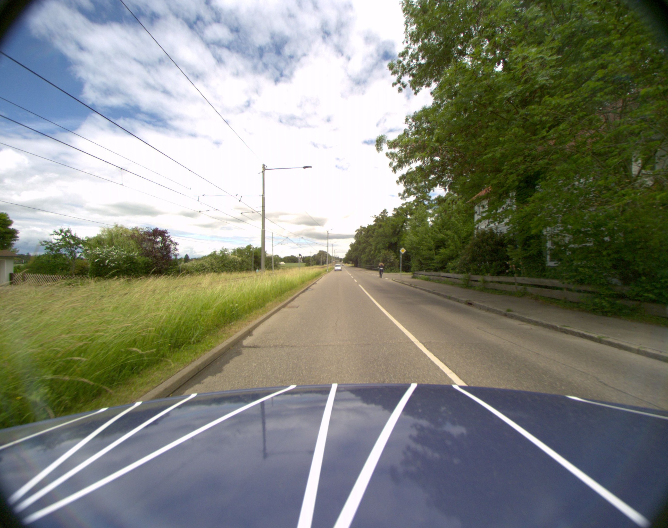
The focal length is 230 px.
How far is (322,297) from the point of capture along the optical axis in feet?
39.4

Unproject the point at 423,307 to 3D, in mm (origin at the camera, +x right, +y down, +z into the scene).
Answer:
(3335, 1545, 8907)

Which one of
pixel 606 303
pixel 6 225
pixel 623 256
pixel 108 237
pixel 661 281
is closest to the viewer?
pixel 661 281

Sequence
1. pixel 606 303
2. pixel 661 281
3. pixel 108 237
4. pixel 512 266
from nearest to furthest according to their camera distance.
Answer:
pixel 661 281 < pixel 606 303 < pixel 512 266 < pixel 108 237

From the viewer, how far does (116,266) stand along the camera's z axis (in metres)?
22.3

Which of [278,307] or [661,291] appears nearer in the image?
[661,291]

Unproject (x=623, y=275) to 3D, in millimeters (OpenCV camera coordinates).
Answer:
(7681, 233, 6245)

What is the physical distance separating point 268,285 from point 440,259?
1692 cm

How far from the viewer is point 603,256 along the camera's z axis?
20.7ft

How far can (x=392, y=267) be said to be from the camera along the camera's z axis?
42599 mm

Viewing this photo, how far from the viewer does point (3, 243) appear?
14.3 metres

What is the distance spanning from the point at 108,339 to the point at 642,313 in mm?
10658

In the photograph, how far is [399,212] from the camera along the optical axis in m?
49.9

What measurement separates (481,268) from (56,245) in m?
37.0

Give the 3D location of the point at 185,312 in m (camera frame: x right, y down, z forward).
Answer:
(-2.91, 0.88, 4.54)

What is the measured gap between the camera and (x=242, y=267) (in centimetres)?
4952

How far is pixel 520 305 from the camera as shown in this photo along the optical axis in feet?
27.2

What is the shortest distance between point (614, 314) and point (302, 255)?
23.6 m

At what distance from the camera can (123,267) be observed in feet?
74.5

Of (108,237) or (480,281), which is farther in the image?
(108,237)

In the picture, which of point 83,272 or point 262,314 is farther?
point 83,272

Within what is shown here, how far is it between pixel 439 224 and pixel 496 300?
14356mm

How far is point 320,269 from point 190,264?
2025 cm
